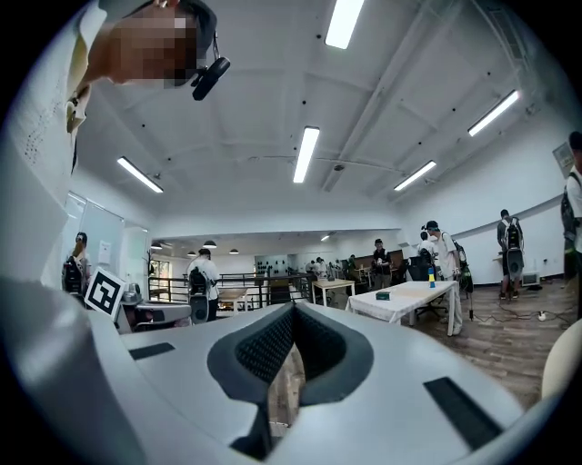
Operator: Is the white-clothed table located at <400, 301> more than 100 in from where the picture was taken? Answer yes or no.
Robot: No.
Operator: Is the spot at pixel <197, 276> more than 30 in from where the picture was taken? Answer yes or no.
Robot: Yes.
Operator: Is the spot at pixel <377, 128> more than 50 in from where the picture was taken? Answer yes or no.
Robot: Yes.
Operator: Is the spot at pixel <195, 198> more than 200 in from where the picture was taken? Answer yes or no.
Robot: No.
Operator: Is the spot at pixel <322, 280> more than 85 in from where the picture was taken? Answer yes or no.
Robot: Yes.
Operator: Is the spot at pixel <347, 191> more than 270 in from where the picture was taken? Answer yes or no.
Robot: No.
